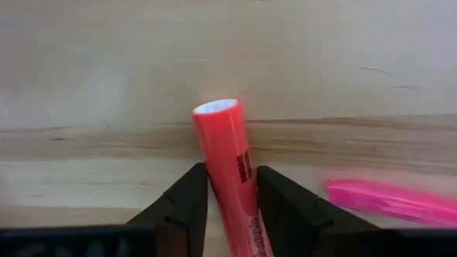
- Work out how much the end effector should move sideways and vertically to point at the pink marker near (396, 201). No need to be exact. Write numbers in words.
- Six centimetres to the right / zero centimetres down.
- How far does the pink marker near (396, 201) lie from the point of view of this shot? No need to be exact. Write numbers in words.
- Nine centimetres.
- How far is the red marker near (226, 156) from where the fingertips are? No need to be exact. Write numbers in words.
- Two centimetres.
